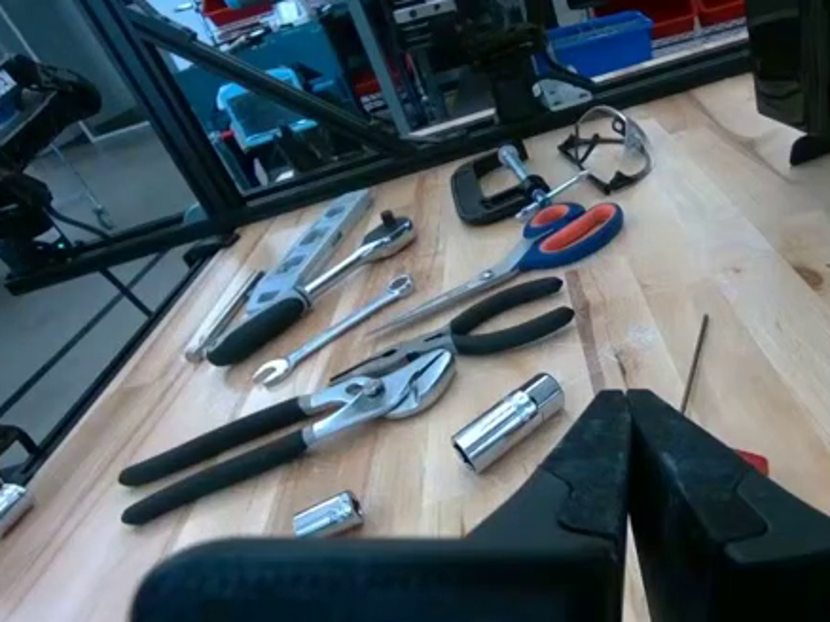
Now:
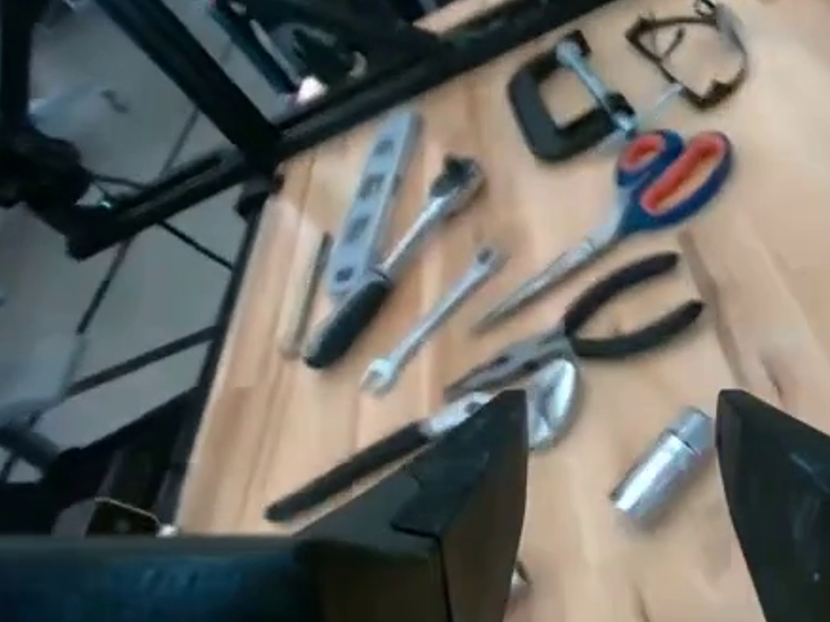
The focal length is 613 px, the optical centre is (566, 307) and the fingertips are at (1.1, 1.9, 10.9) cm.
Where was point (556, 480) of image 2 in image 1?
[412, 442]
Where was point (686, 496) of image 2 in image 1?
[521, 449]
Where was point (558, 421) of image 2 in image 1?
[424, 394]
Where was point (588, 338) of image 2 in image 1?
[469, 336]
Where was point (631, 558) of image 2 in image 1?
[462, 498]
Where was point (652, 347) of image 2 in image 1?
[525, 344]
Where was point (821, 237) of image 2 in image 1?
[682, 273]
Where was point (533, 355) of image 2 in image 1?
[417, 348]
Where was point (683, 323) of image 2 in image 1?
[554, 327]
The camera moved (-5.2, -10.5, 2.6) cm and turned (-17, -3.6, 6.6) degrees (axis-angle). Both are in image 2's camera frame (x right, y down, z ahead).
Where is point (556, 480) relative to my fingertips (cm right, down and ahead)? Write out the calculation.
Same point in image 1: (412, 442)
Lens distortion: small
Without the rotation = (412, 442) rotated by (17, 3.6, -6.6) degrees = (461, 272)
Parallax in y = 272 − 480 = -208 px
Pixels from centre = 272 − 307 = -35 px
Depth = (focal length × move down − pixels from centre × move ahead) / parallax = (613 × (-10.5) − (-35) × 2.6) / (-208) = (-6436.5 − (-91)) / (-208) = -6345.5 / (-208) = 30.5 cm
Right of the camera = (x − centre x) × depth / focal length = (556 − 566) × 30.5 / 613 = -0.5 cm
Down from the camera = (y − centre y) × depth / focal length = (480 − 307) × 30.5 / 613 = 8.6 cm
From the fingertips = (right, down, depth) − fingertips = (-0.5, 8.6, 30.5) − (1.1, 1.9, 10.9) = (-1.6, 6.7, 19.6) cm
Would closing now pinch that exact spot? no
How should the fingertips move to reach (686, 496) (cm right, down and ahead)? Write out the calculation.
Same point in image 1: (521, 449)
Lens distortion: small
Without the rotation = (521, 449) rotated by (17, 3.6, -6.6) degrees = (566, 267)
Parallax in y = 267 − 496 = -229 px
Pixels from centre = 267 − 307 = -40 px
Depth = (focal length × move down − pixels from centre × move ahead) / parallax = (613 × (-10.5) − (-40) × 2.6) / (-229) = (-6436.5 − (-104)) / (-229) = -6332.5 / (-229) = 27.7 cm
Right of the camera = (x − centre x) × depth / focal length = (686 − 566) × 27.7 / 613 = 5.4 cm
Down from the camera = (y − centre y) × depth / focal length = (496 − 307) × 27.7 / 613 = 8.5 cm
From the fingertips = (right, down, depth) − fingertips = (5.4, 8.5, 27.7) − (1.1, 1.9, 10.9) = (4.3, 6.6, 16.8) cm
Would closing now pinch that exact spot? no
